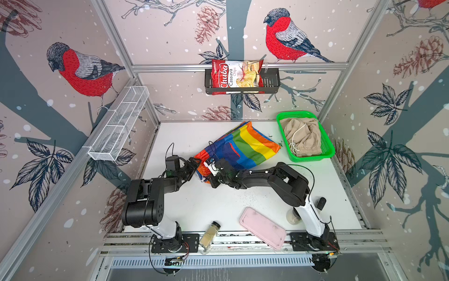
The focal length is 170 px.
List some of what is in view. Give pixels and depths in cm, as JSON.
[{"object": "white wire mesh shelf", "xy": [107, 146], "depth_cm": 71.4}]
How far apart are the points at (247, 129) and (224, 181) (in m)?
0.463
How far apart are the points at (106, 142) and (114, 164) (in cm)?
16.7
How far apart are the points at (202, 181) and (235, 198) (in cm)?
19.6
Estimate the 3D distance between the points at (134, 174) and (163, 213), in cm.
61.6
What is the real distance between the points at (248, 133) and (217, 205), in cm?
50.9
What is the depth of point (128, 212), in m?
0.450
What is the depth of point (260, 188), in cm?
91.4
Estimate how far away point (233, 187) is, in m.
0.735
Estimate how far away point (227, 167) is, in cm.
75.3
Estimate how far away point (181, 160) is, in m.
0.795
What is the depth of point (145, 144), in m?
1.170
